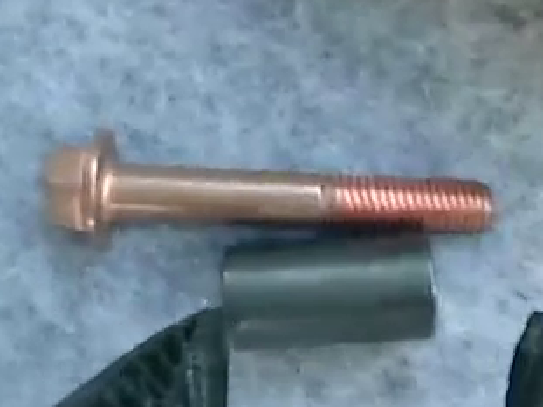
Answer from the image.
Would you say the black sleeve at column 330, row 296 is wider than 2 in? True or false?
False
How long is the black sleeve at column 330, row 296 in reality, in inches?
Around 1.4 in
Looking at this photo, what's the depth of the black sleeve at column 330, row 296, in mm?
Around 134 mm
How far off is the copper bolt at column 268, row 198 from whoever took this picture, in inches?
Around 5.3 in
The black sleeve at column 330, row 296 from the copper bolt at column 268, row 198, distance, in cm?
Around 2.0 cm
